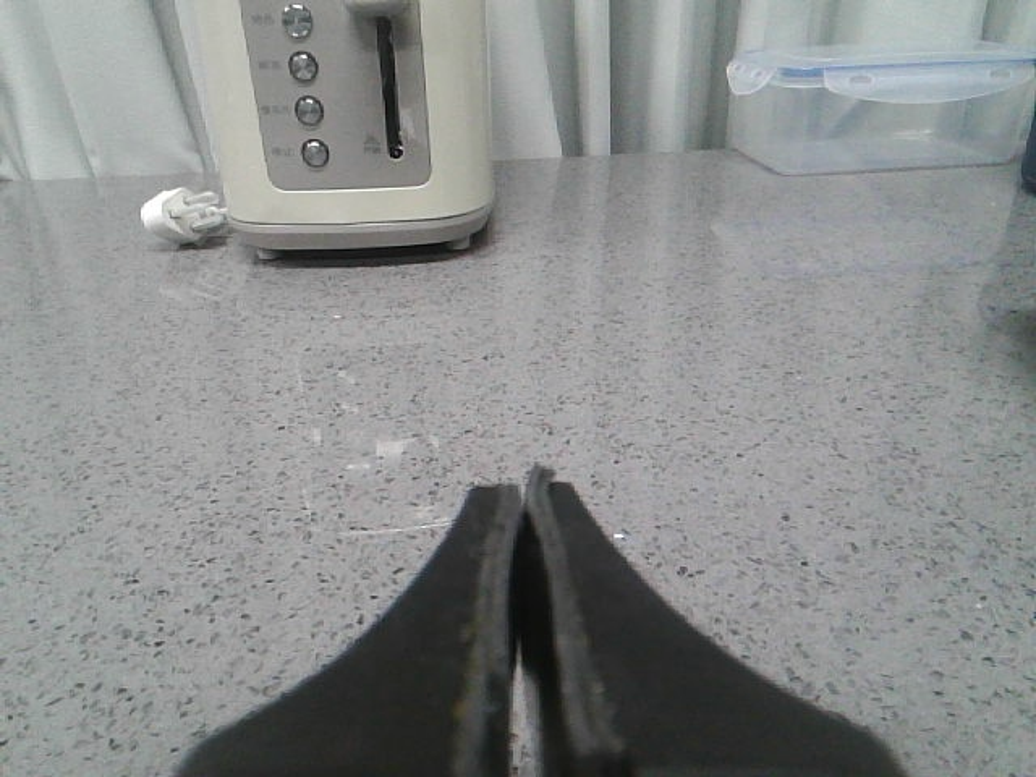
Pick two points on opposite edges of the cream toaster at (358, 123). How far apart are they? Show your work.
Actual span ~ 14.7 cm
Endpoints: (206, 130), (489, 118)
Span in the image = sqrt((489 - 206)**2 + (130 - 118)**2) = 283 px
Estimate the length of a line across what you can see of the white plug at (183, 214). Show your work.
Actual span ~ 3.4 cm
Endpoints: (183, 188), (183, 246)
Span in the image = 246 - 188 = 58 px
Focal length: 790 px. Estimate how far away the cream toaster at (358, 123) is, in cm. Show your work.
Depth = focal length * actual span / span in the image = 790 * 14.7 / 283 = 41.0 cm
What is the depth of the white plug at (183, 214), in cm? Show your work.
Depth = focal length * actual span / span in the image = 790 * 3.4 / 58 = 46.3 cm
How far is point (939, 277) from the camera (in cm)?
40.3
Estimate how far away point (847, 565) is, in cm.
21.6
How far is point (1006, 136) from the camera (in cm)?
59.5
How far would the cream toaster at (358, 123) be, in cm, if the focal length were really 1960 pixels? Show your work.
Depth = focal length * actual span / span in the image = 1960 * 14.7 / 283 = 101.8 cm
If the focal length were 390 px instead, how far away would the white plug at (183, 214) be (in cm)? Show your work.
Depth = focal length * actual span / span in the image = 390 * 3.4 / 58 = 22.9 cm
